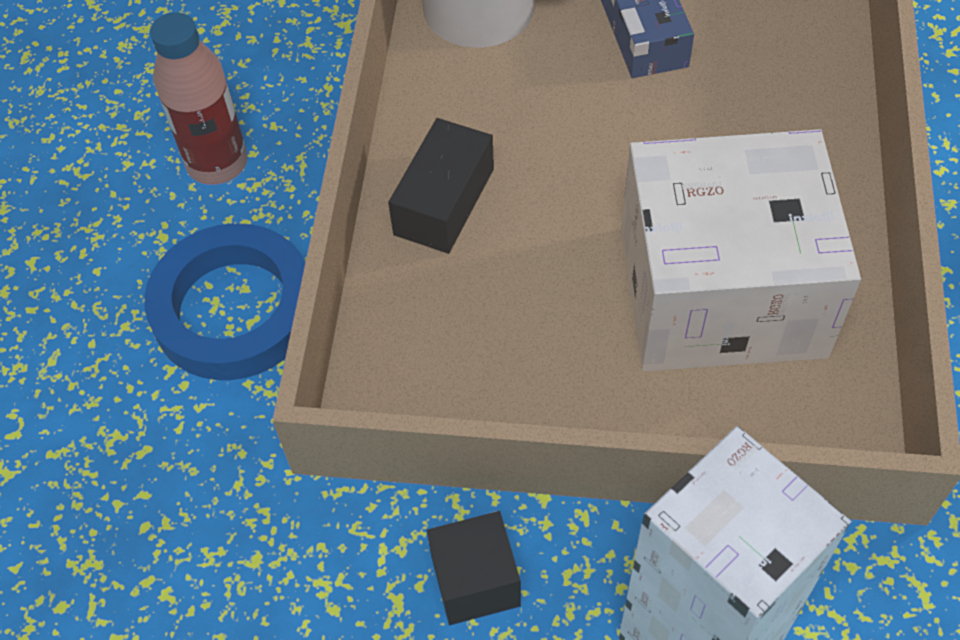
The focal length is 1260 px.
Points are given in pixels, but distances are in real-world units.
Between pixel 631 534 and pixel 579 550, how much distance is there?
3.4 centimetres

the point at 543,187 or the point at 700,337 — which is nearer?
the point at 700,337

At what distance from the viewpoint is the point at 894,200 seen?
2.878 ft

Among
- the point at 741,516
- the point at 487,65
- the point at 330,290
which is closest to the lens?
the point at 741,516

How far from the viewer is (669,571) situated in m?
0.607

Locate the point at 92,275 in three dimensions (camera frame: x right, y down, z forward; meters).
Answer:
(-0.276, -0.032, 0.898)

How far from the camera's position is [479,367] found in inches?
33.27

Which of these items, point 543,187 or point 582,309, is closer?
point 582,309

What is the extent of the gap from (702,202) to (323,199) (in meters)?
0.247

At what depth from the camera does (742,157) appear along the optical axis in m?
0.808

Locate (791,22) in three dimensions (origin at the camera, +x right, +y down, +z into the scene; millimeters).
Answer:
(247, -236, 1000)

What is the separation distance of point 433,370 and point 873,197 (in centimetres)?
34.4

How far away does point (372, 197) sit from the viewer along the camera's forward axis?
3.027 feet

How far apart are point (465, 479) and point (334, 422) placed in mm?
98

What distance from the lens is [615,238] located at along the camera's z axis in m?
0.897

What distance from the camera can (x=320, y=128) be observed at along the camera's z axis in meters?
0.962

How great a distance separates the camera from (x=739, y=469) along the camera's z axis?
0.595 metres
